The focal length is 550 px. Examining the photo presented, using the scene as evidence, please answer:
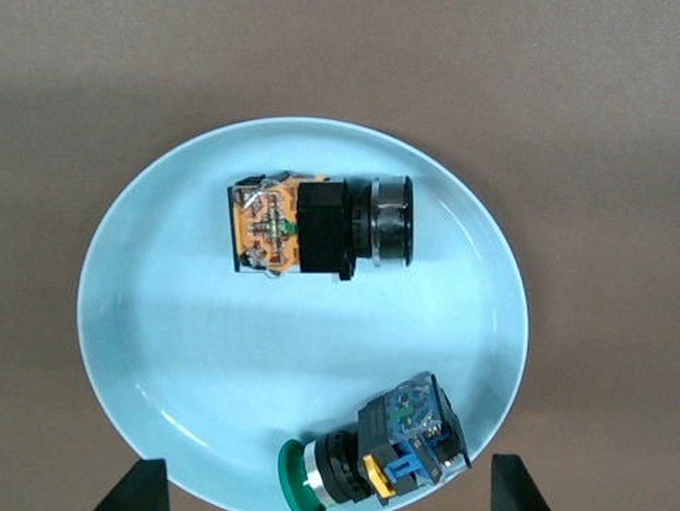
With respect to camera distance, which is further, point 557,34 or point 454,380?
point 454,380

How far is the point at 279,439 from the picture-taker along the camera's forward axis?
0.260 metres

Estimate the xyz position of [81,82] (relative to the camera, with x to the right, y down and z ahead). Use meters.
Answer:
(-0.101, -0.067, 0.219)

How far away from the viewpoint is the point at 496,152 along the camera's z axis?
21.7 cm

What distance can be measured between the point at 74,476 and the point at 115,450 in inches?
1.09

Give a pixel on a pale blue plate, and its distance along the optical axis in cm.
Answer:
(180,339), 24.7 cm

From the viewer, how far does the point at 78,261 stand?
243 millimetres

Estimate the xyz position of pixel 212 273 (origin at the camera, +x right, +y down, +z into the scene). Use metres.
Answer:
(-0.054, 0.008, 0.238)

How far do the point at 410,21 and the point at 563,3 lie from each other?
0.187ft

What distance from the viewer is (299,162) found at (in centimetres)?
22.0

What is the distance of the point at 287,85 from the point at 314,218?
5.6 centimetres

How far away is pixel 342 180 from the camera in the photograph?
0.673ft

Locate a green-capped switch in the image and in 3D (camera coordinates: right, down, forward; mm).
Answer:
[371, 460], at (13, 83, 221)

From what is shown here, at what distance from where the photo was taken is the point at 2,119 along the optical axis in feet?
0.739

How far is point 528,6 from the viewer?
0.200 m

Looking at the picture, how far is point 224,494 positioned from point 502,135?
202 millimetres

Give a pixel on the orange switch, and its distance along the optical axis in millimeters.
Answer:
(314, 228), 201 millimeters

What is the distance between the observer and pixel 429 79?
211 mm

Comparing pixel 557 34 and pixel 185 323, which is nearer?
pixel 557 34

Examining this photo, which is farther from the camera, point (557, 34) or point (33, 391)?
point (33, 391)
